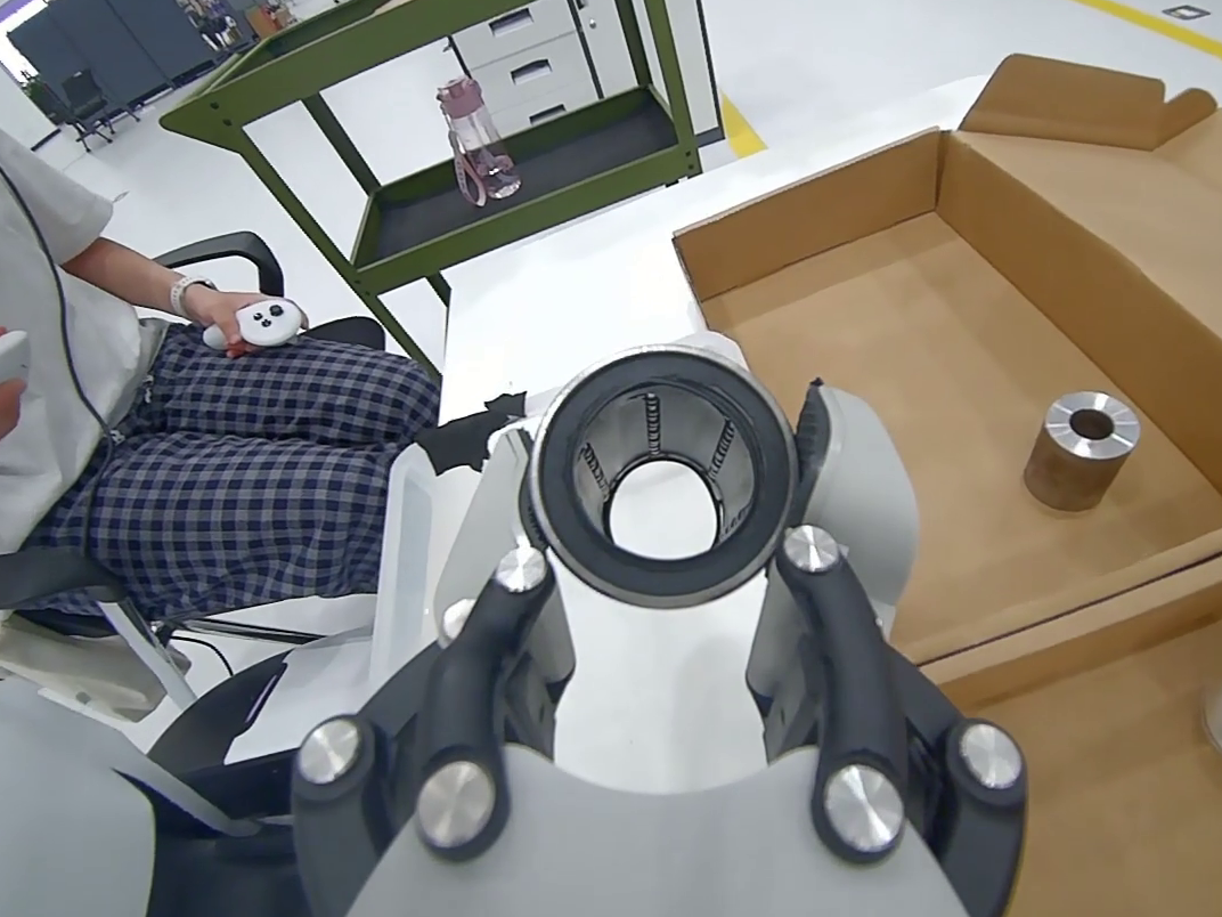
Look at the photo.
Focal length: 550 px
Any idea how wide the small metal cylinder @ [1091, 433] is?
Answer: 3.9 cm
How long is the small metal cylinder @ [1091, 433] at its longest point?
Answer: 6.0 cm
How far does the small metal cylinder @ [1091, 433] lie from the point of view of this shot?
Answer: 25.0 cm
